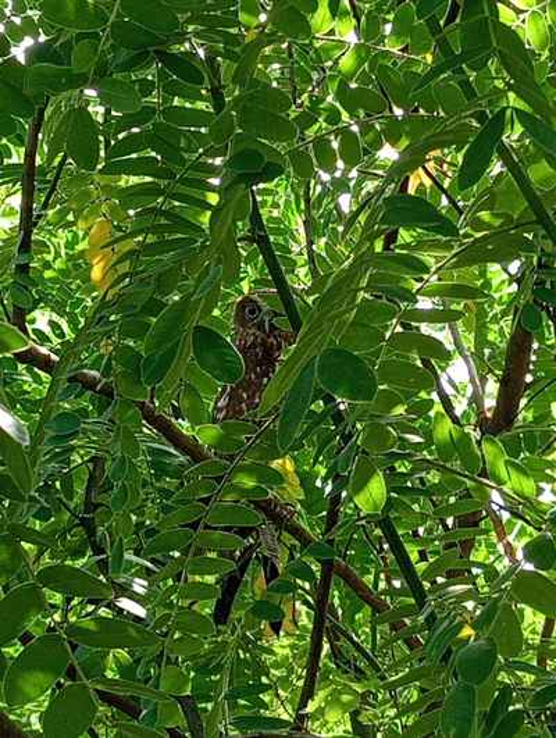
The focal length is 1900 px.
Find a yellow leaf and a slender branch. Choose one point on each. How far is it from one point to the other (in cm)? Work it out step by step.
Yellow leaf: pixel (288, 478), depth ≈ 154.7 cm
Slender branch: pixel (200, 453), depth ≈ 160.3 cm
Difference in the image plane ≈ 7.6 cm
Depth difference = 160.3 − 154.7 = 5.6 cm
Total distance = √(difference in the image plane² + depth difference²) = √(7.6² + 5.6²) = 9.4 cm
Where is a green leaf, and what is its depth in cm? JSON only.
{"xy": [111, 634], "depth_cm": 109.0}
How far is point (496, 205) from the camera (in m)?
1.231
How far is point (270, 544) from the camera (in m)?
1.637
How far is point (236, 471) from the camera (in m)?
1.298
